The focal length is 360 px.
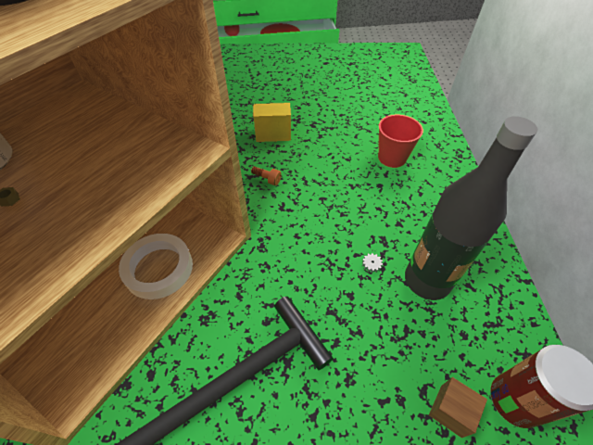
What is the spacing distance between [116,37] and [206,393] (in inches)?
17.77

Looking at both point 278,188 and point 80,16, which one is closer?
point 80,16

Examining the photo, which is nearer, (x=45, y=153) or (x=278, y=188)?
(x=45, y=153)

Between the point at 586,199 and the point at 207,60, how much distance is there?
69.8 centimetres

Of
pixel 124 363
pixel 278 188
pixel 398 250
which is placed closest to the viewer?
pixel 124 363

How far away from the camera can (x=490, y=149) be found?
37.2 centimetres

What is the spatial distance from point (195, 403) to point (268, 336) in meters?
0.13

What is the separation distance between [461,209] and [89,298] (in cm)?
53.7

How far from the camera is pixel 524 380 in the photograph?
40.2cm

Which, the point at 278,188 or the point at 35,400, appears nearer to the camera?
the point at 35,400

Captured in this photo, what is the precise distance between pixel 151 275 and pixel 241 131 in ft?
1.28

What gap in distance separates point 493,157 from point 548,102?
1.761 feet

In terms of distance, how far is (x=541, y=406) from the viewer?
1.277 feet

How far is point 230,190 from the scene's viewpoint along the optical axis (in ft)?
1.76

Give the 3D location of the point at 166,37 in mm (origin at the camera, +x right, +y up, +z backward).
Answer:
(-139, 198, -385)

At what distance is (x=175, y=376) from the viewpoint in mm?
490

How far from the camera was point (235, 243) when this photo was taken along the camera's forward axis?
23.95 inches

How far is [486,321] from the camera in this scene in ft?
1.77

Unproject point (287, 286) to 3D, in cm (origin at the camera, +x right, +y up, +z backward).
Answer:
(-1.4, -10.1, -57.4)

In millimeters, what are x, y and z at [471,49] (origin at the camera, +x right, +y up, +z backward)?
(518, 513, -1067)

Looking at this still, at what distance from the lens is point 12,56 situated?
0.727 ft

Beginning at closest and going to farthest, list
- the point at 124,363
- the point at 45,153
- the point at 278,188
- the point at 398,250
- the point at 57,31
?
the point at 57,31 < the point at 45,153 < the point at 124,363 < the point at 398,250 < the point at 278,188

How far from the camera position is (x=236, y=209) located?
0.57m
